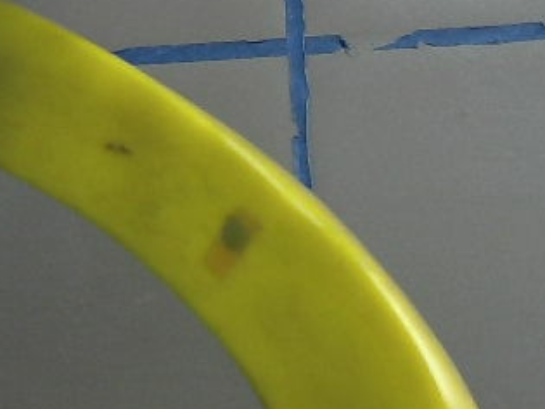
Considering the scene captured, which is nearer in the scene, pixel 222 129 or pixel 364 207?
pixel 222 129

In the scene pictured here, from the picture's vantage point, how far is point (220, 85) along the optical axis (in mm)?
392

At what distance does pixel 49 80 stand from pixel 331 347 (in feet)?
0.224

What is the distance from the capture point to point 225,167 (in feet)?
0.437

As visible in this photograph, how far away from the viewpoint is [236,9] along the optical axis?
40.3 cm

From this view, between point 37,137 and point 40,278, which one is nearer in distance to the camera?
point 37,137

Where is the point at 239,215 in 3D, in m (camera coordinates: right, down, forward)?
(-0.005, 0.002, 0.132)

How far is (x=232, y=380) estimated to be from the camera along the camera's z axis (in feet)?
1.162

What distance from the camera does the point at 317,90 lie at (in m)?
0.388

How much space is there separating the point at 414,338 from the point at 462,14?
0.303 meters

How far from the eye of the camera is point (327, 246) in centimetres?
12.7

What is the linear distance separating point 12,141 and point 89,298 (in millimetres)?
234

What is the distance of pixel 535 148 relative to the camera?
1.220ft

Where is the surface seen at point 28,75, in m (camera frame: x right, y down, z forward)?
(-0.044, -0.023, 0.145)

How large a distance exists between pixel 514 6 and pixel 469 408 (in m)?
0.312

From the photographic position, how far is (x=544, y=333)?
349 mm

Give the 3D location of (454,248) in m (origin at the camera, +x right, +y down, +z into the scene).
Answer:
(0.083, 0.020, 0.362)

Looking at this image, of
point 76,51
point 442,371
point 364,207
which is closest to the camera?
point 442,371

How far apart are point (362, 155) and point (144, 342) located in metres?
0.130

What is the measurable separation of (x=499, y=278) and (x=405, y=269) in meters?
0.042

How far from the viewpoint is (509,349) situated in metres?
0.348

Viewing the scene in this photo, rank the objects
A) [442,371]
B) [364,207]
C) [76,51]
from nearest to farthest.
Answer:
[442,371]
[76,51]
[364,207]
